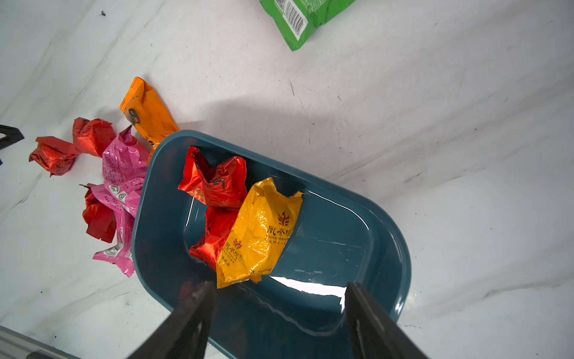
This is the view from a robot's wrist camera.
(1) In gripper coordinates, how is the red tea bag at pixel column 92, row 133 offset from the fingertips, in millimeters?
Solution: Roughly 259 mm left, 18 mm up and 206 mm forward.
(2) What's the approach-axis offset to the green snack packet from the fingertips, in millimeters?
Solution: Around 162 mm forward.
(3) Compute the x-y correction (gripper frame, no approach) needed to point the gripper at the green snack packet. Use millimeters.
Solution: 13 mm right and 130 mm up.
(4) left/right distance from the fingertips to the red sachet at pixel column 216, row 186
Use millimeters.
Solution: Around 66 mm left.
